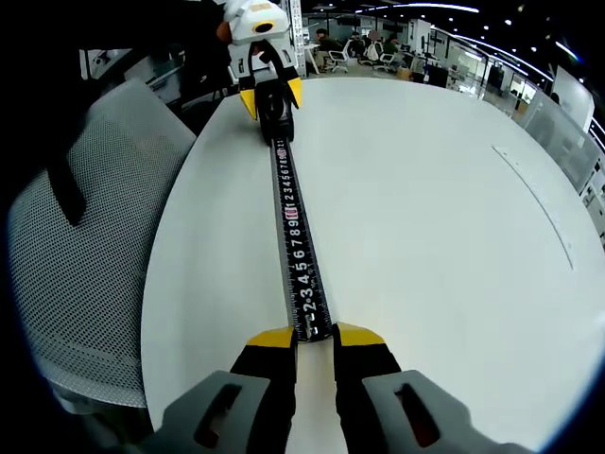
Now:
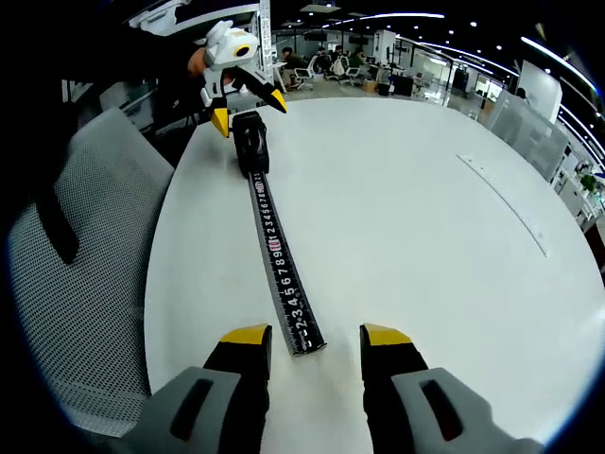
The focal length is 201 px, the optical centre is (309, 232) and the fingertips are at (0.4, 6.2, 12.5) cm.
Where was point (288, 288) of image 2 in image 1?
[301, 262]
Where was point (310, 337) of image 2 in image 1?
[317, 323]
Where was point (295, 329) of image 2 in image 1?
[301, 311]
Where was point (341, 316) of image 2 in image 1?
[356, 301]
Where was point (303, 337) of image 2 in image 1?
[309, 322]
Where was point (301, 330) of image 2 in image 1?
[308, 313]
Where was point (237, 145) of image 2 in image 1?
[260, 111]
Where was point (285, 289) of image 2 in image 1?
[297, 264]
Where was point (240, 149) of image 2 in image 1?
[263, 116]
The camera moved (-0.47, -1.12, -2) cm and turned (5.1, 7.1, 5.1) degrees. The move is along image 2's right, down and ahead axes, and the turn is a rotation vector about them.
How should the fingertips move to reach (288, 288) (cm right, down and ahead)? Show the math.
In image 1: (301, 262)
Lens distortion: small
Corrected for the turn = (301, 262) rotated by (-5.1, -7.1, -5.1) degrees = (279, 283)
Shift in x = 279 - 288 = -9 px, too small to triangulate
Estimated depth ≈ 15.9 cm
Right of the camera ≈ -1.7 cm
Down from the camera ≈ 4.6 cm
From the fingertips = (right, down, depth) - fingertips = (-1.7, 4.6, 15.9) - (0.4, 6.2, 12.5) = (-2.1, -1.6, 3.4) cm
Between the fingers? no
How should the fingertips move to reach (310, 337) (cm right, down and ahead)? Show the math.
In image 1: (317, 323)
Lens distortion: small
Corrected for the turn = (317, 323) rotated by (-5.1, -7.1, -5.1) degrees = (301, 346)
Shift in x = 301 - 310 = -9 px, too small to triangulate
Estimated depth ≈ 13.1 cm
Right of the camera ≈ 0.1 cm
Down from the camera ≈ 7.6 cm
From the fingertips = (right, down, depth) - fingertips = (0.1, 7.6, 13.1) - (0.4, 6.2, 12.5) = (-0.3, 1.4, 0.6) cm
Between the fingers? maybe
